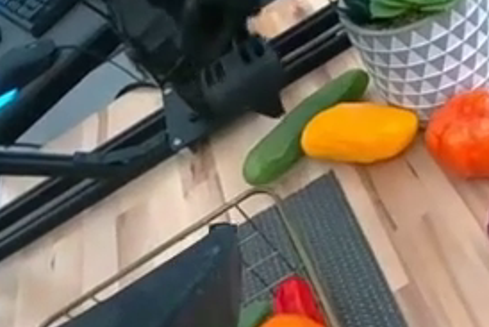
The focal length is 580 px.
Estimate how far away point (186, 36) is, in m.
0.407
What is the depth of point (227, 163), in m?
0.648
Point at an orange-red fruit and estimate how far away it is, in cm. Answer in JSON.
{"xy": [475, 131], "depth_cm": 45.8}
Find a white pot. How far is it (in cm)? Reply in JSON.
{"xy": [434, 56], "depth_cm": 47.3}
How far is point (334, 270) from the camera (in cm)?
50.4
